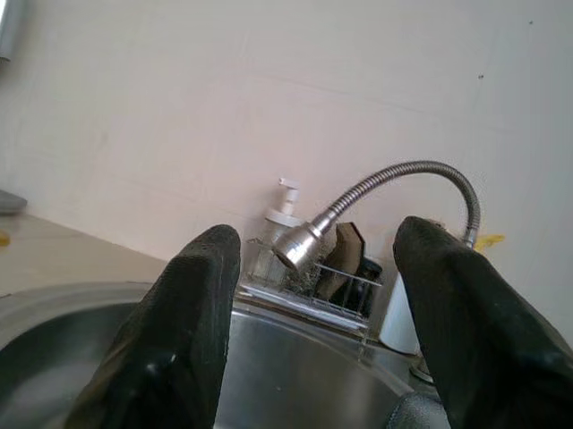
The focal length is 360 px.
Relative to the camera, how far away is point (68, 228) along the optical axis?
0.667m

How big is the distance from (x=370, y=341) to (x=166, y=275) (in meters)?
0.476

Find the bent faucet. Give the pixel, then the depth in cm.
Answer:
(390, 172), 39.2 cm

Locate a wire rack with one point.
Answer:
(331, 287)

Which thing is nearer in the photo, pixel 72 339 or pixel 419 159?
pixel 72 339

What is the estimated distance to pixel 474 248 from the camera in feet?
1.757

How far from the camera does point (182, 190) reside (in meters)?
0.622

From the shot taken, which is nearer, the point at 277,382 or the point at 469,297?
the point at 469,297

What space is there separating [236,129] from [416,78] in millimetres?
302

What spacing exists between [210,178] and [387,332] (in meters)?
0.365

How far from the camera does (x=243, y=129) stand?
61.2 cm

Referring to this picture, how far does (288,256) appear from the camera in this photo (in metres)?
0.332

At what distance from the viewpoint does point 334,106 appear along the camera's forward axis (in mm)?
589

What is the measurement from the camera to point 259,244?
1.805 feet

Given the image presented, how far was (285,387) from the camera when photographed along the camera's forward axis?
0.448 meters

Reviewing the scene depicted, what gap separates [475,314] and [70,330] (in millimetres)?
377

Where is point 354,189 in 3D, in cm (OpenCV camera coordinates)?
(6.9, -2.1, 36.8)

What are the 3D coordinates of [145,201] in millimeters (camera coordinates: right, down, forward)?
(-248, -15, 637)
